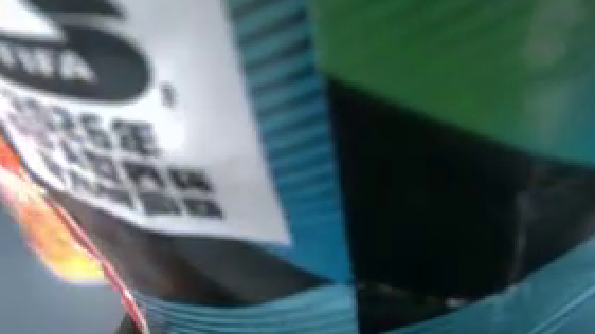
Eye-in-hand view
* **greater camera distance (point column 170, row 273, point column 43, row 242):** Point column 43, row 242.
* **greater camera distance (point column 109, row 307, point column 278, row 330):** Point column 109, row 307.
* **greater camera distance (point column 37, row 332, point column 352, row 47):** Point column 37, row 332.
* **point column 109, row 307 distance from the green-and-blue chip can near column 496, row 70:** 0.344 metres.
